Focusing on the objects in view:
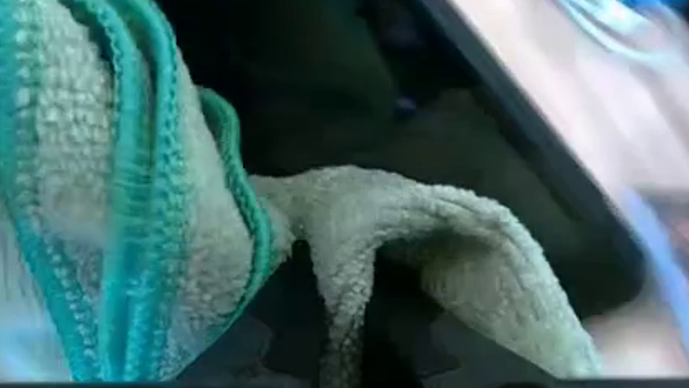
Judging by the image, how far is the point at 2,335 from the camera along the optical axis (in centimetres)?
10.5

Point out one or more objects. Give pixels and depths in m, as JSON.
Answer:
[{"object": "microfiber cloth", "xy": [85, 210], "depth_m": 0.103}]

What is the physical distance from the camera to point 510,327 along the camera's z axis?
3.00 inches

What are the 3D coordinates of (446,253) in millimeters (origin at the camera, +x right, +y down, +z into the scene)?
(15, 9, 85)

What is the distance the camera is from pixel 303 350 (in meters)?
0.06

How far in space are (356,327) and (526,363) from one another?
0.087 ft

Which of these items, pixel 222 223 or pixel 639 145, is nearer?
pixel 222 223

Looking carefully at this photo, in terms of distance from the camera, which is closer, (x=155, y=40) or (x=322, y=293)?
(x=322, y=293)

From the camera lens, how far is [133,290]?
10.1 centimetres

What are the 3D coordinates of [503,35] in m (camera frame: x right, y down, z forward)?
(0.078, -0.078, 0.271)

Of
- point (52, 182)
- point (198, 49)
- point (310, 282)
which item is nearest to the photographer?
point (310, 282)

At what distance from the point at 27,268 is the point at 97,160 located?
30 millimetres

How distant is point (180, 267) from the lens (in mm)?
99

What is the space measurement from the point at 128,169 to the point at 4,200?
0.03m

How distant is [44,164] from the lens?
0.10 m

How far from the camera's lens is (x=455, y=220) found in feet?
0.27

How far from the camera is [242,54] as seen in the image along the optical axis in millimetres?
170

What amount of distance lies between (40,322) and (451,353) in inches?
3.59
